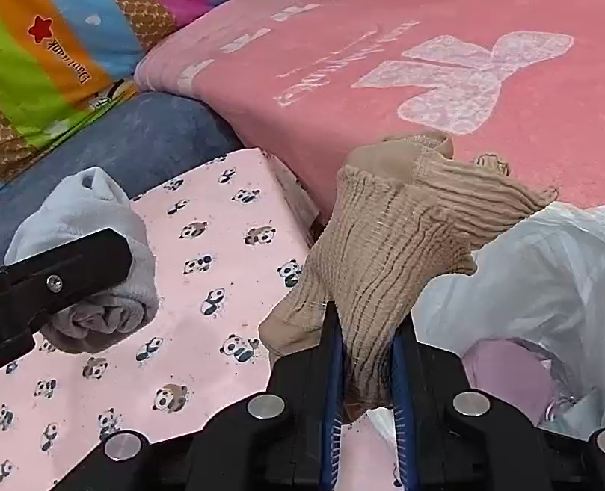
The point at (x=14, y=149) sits 988 millimetres from the camera.
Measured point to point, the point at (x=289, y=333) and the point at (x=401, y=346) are 30 millimetres apart.
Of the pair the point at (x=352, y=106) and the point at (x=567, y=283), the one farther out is the point at (x=352, y=106).
